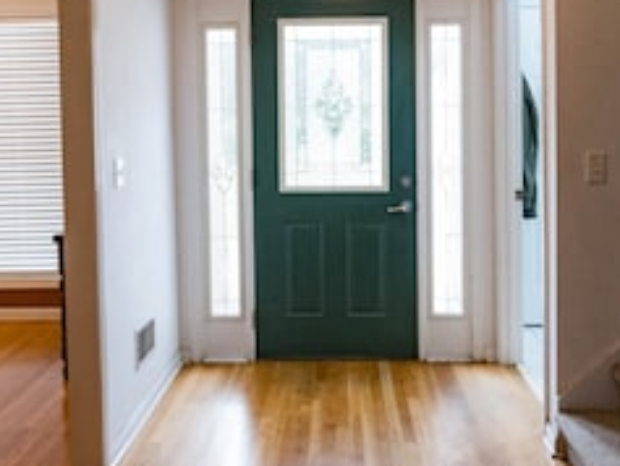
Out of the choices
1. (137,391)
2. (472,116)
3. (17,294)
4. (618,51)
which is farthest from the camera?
(17,294)

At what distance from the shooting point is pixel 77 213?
294 centimetres

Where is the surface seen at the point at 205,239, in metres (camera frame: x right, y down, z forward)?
(-0.62, 0.02, 4.49)

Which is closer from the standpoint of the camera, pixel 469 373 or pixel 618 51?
pixel 618 51

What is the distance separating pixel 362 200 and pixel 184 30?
4.73 ft

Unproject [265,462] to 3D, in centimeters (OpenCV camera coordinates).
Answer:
(-18, 92, 323)

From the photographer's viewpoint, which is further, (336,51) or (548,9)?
(336,51)

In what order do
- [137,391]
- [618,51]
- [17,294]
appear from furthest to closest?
[17,294], [137,391], [618,51]

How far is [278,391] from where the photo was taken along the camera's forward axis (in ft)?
13.3

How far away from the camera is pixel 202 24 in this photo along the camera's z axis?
4.28 m

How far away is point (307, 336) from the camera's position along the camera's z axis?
4.55 meters

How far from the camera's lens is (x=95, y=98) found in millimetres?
2897

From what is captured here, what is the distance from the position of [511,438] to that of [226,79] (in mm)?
2457

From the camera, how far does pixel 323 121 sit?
435 centimetres

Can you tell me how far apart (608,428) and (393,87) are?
2.13 metres

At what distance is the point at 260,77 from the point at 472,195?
4.64 ft

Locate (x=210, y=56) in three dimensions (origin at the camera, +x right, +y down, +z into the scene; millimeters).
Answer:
(-586, -1055, 4327)

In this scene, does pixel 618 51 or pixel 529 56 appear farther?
pixel 529 56

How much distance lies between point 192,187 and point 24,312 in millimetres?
1922

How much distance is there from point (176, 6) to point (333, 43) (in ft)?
3.09

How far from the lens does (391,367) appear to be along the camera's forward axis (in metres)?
4.41

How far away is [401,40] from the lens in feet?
13.9

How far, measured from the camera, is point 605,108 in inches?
121
